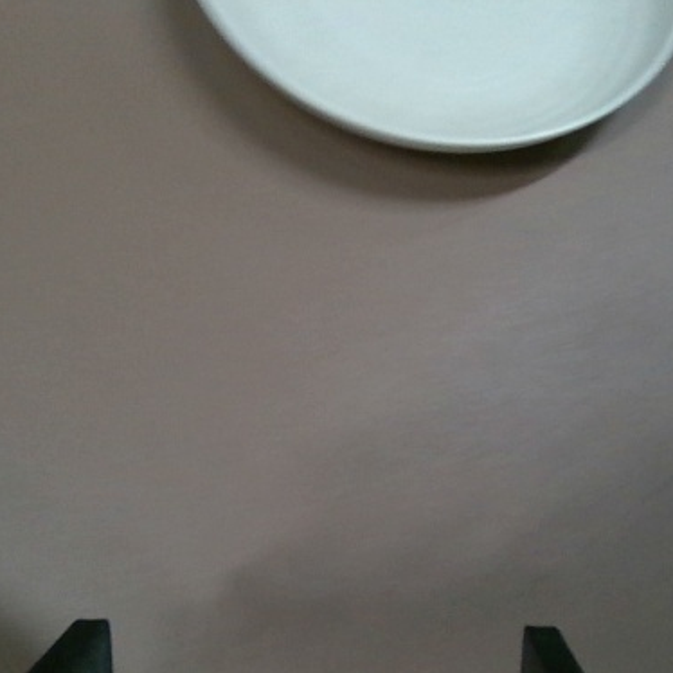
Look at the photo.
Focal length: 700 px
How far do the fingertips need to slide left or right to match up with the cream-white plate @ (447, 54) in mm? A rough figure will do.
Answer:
44 mm to the right.
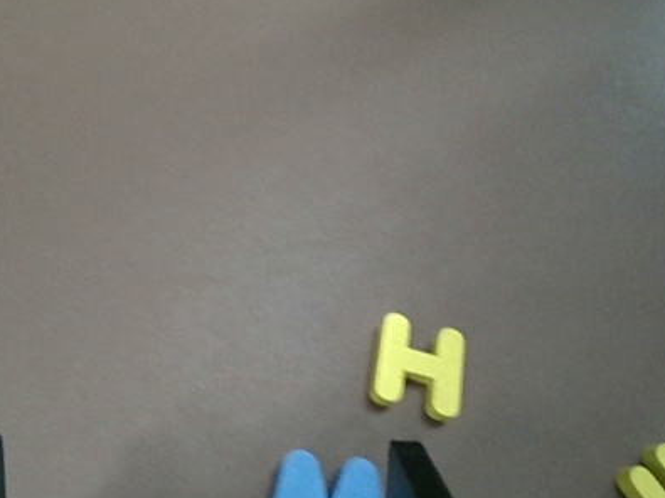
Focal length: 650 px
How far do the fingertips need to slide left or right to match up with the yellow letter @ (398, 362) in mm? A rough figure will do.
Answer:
65 mm to the right.
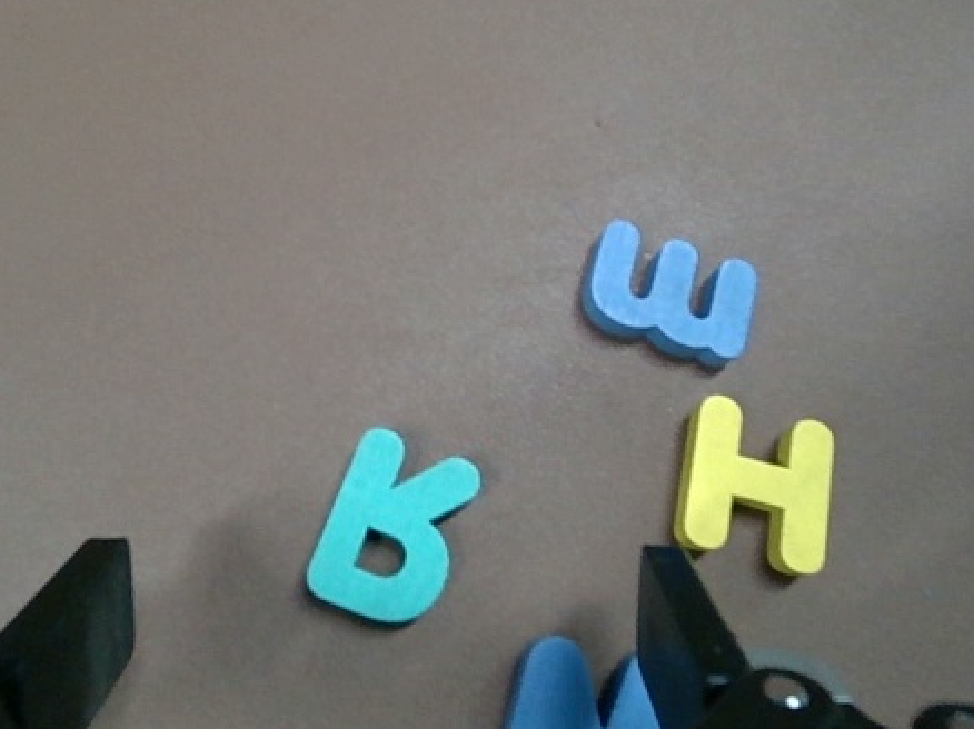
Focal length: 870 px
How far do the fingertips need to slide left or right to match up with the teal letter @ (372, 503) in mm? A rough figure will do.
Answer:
3 mm to the left.
